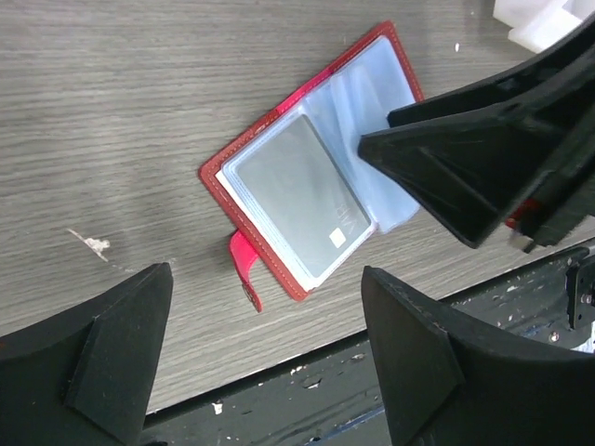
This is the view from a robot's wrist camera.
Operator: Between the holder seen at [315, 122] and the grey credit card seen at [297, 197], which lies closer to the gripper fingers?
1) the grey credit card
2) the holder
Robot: 1
